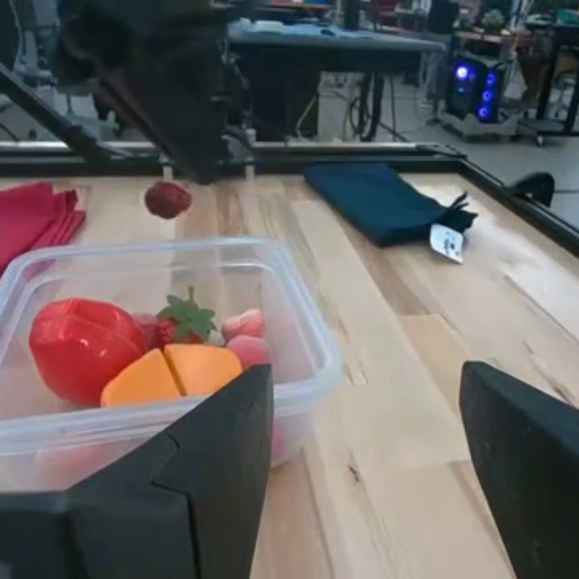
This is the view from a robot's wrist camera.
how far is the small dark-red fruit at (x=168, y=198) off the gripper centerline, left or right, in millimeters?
Centering the tool tip on the small dark-red fruit at (x=168, y=198) calls for a sideways translation of 91 millimeters to the left.

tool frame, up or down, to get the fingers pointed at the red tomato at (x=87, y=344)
In the gripper frame, the vertical direction toward the red tomato at (x=87, y=344) is down.

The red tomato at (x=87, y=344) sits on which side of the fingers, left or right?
For alignment with the red tomato at (x=87, y=344), the direction of travel is left.

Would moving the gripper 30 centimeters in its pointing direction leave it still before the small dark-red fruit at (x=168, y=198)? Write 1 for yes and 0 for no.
0

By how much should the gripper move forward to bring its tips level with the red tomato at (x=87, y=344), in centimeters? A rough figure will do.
The gripper's remaining advance to be level with the red tomato at (x=87, y=344) is 16 centimeters.

